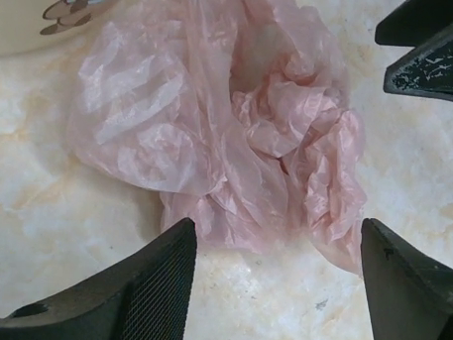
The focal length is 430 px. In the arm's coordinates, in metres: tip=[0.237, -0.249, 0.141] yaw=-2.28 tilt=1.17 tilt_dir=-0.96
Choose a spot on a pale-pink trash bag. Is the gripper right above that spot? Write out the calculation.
Pale-pink trash bag: pixel (214, 120)
Going straight down, the gripper lands at: (170, 249)
Gap right in the image ≈ 0.002 m
Gap up in the image ≈ 0.064 m
Image right, in the arm's axes = (cos(yaw), sin(yaw)) = (cos(-2.28), sin(-2.28)) = (-0.651, -0.759)
Image up, in the arm's axes = (-sin(yaw), cos(yaw)) = (0.759, -0.651)
Move = gap right * image right + gap up * image up = 0.002 * (-0.651, -0.759) + 0.064 * (0.759, -0.651) = (0.047, -0.043) m
Goal = tip + move = (0.237, -0.249) + (0.047, -0.043) = (0.284, -0.292) m
Length of the move = sqrt(0.047^2 + (-0.043)^2) = 0.064 m
Lined up (within 0.02 m)? 0.064 >= 0.02, so no
